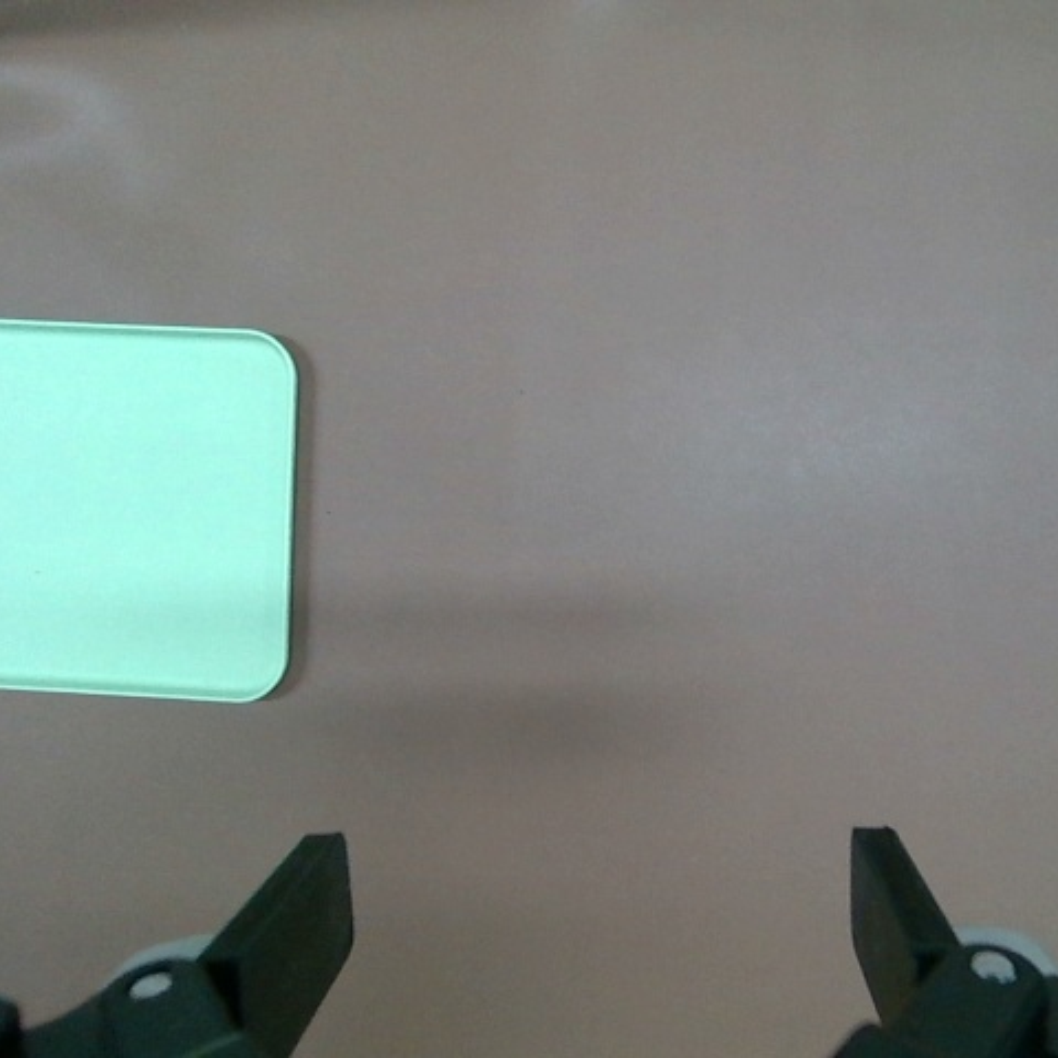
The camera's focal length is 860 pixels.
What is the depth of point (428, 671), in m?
0.612
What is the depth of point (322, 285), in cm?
60.5
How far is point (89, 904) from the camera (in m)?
0.627
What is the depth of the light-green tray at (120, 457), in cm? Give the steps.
Actual span ~ 26.5 cm
Opposite edges: (110, 692), (123, 326)
Span in pixels = sqrt((123 - 110)**2 + (692 - 326)**2) = 366 px
Depth = focal length * actual span / span in pixels = 860 * 26.5 / 366 = 62.3 cm
